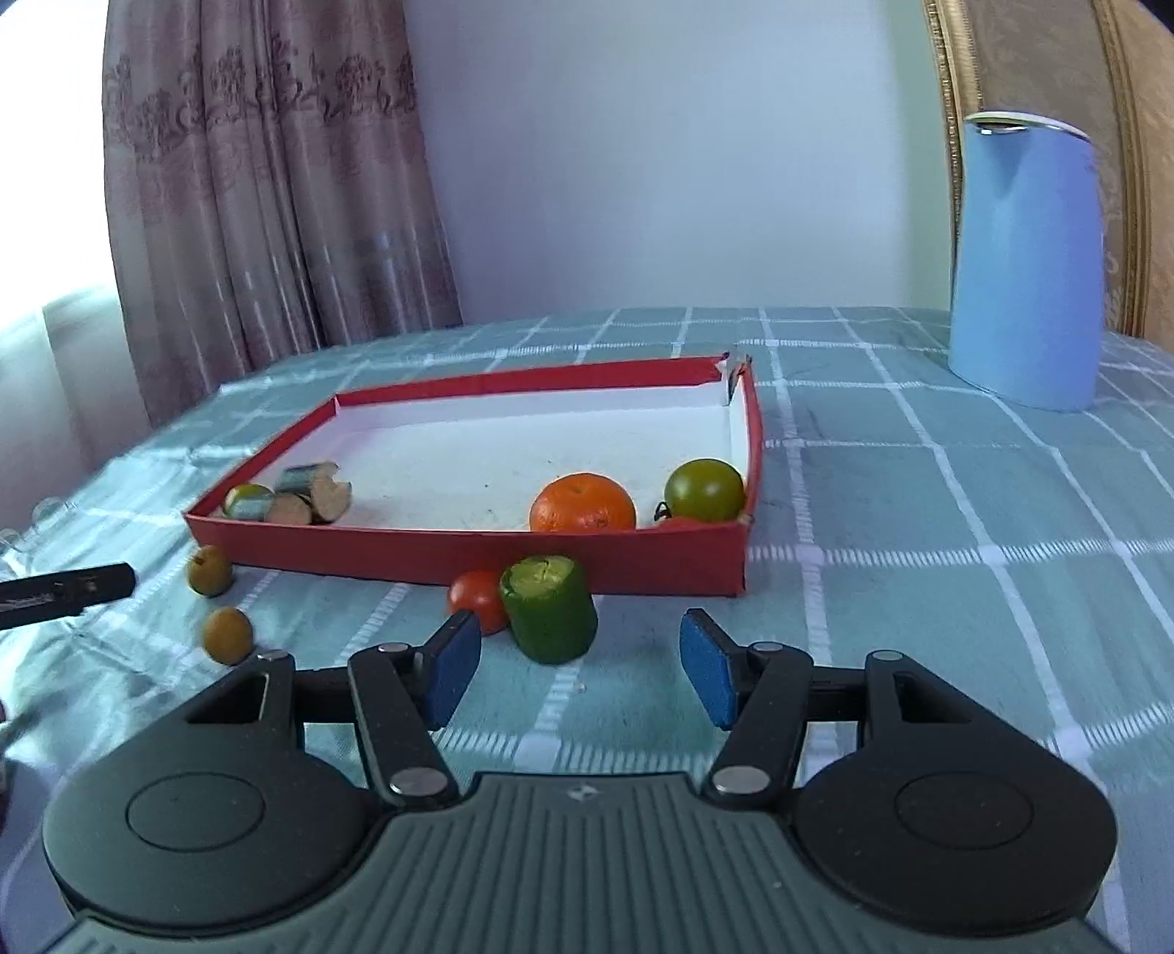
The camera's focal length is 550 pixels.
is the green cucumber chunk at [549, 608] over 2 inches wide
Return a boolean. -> false
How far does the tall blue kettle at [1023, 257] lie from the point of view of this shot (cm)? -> approx. 27.9 centimeters
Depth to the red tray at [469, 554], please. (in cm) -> approx. 21.7 centimeters
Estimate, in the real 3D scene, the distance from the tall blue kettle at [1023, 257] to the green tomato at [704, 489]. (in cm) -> approx. 33.0 centimeters
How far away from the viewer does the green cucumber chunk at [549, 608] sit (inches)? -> approx. 7.3 inches
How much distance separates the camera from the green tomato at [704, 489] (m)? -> approx. 0.226 meters
